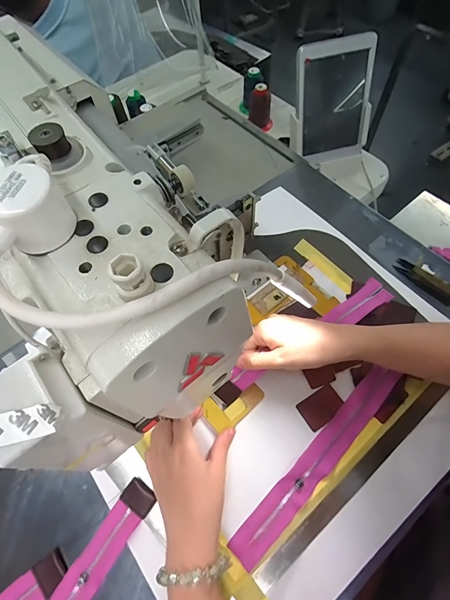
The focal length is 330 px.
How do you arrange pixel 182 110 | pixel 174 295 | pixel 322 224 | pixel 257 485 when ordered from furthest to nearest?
pixel 182 110 → pixel 322 224 → pixel 257 485 → pixel 174 295

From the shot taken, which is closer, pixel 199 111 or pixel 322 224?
pixel 322 224

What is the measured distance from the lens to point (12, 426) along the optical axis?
159mm

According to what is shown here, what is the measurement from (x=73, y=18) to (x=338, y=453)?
4.419 ft

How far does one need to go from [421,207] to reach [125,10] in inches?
34.30

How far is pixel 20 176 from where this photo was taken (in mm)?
177

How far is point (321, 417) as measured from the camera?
1.280 feet

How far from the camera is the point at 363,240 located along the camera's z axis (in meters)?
0.51

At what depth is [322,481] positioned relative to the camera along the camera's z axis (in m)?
0.36

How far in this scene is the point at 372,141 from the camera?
2.02m

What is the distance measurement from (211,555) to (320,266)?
37.0 centimetres

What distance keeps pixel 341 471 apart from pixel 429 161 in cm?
202.0

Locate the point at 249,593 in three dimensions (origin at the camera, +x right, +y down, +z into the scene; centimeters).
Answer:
(2.3, 28.3, 31.8)

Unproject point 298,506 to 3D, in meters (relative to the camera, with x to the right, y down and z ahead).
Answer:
(0.077, 0.217, 0.347)

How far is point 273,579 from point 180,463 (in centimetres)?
14.8

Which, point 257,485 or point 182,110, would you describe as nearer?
point 257,485

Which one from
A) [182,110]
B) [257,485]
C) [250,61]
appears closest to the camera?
[257,485]

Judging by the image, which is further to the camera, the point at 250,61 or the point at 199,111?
the point at 250,61

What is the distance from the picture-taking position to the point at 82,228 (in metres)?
0.20

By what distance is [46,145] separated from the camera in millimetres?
220

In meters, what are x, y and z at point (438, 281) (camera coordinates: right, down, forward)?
(0.295, -0.025, 0.457)

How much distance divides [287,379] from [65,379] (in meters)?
0.29

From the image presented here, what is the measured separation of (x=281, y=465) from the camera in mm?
364
